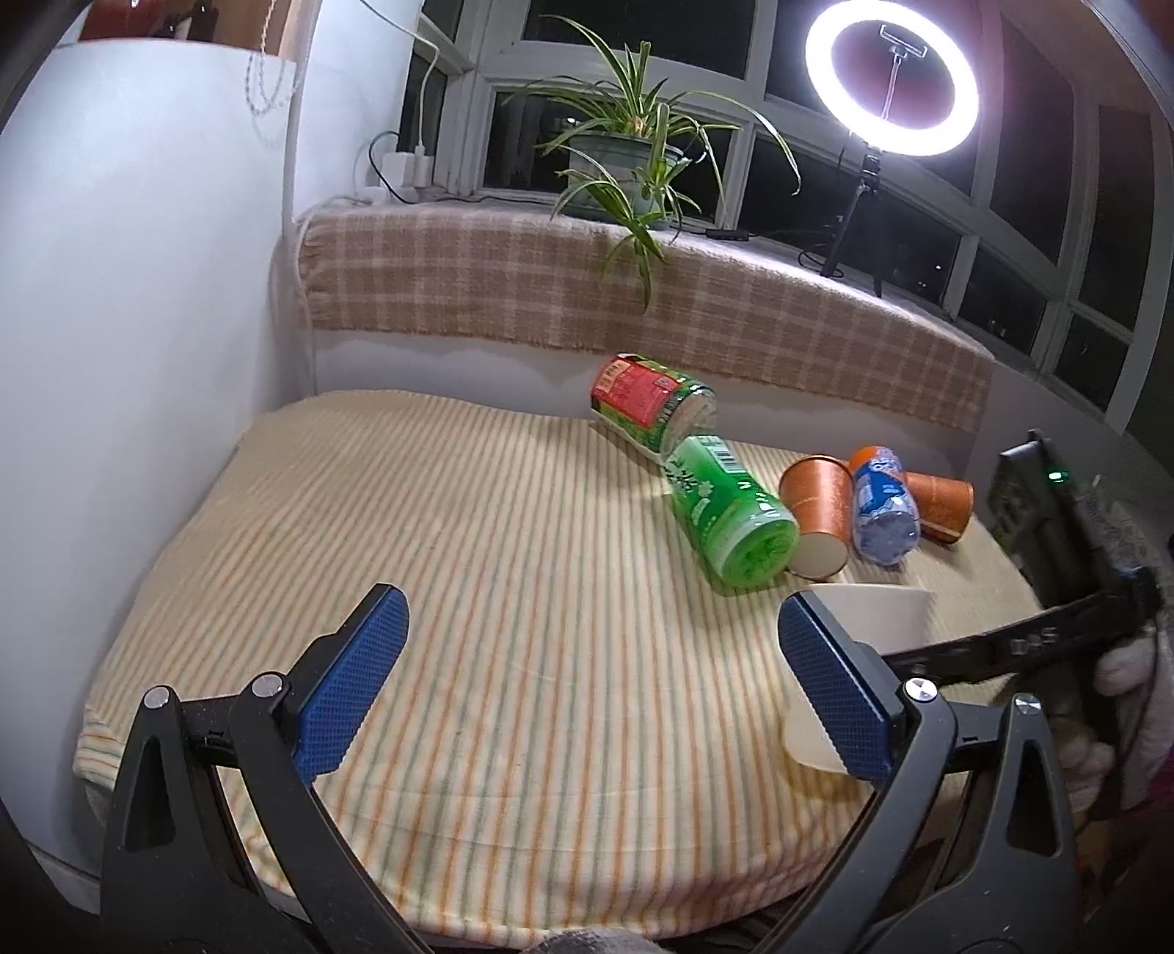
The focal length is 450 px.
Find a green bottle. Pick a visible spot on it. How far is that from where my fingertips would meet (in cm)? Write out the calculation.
Where the fingertips would meet: pixel (587, 582), depth: about 13.1 cm
Green bottle: pixel (743, 531), depth: about 27.4 cm
Forward = object depth - fingertip depth = 27.4 - 13.1 = 14.3 cm
Right of the fingertips: about 9.9 cm
Down from the fingertips: about 0.8 cm
Straight-line distance = sqrt(forward^2 + right^2 + down^2) = sqrt(14.3^2 + 9.9^2 + 0.8^2) = 17.4 cm
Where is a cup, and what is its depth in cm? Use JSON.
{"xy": [817, 485], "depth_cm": 32.7}
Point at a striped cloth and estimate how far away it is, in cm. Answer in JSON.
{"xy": [569, 750], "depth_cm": 19.3}
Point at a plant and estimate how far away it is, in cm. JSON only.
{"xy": [617, 107], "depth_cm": 43.8}
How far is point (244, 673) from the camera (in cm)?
17.7
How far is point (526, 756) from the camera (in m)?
0.187
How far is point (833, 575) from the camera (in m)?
0.327
